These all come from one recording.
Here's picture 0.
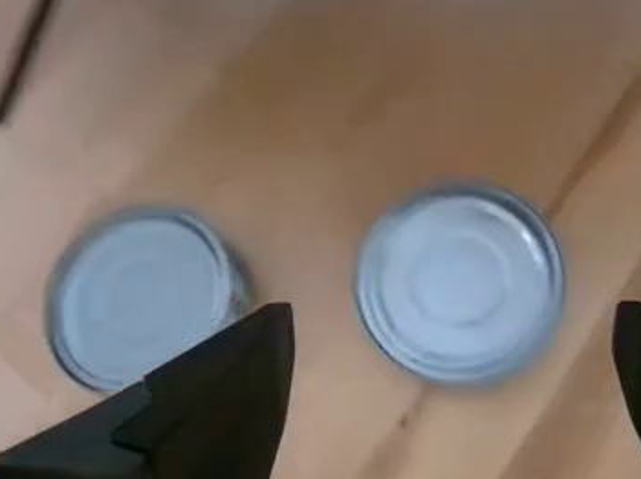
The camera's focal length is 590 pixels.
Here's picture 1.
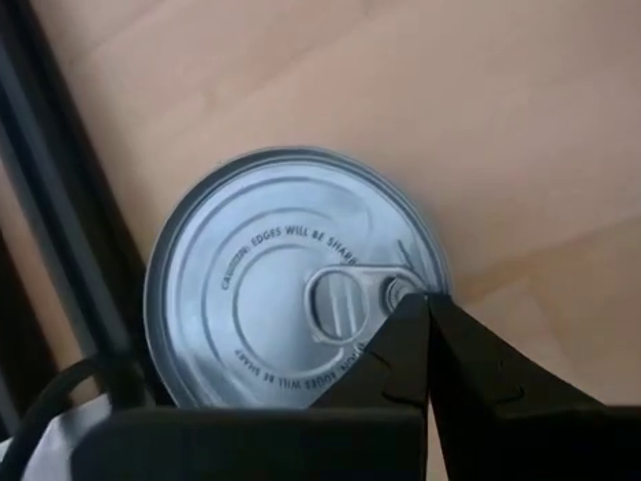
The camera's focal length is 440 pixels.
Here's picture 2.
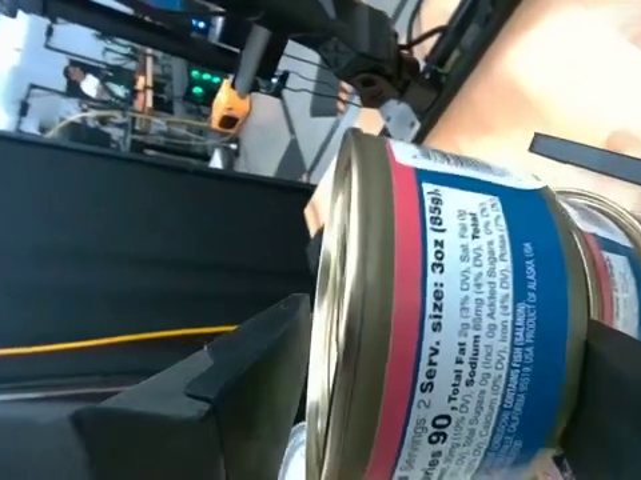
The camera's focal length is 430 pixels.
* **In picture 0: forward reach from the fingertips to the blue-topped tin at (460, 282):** 5.2 inches
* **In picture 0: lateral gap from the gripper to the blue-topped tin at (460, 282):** Right by 0.7 inches
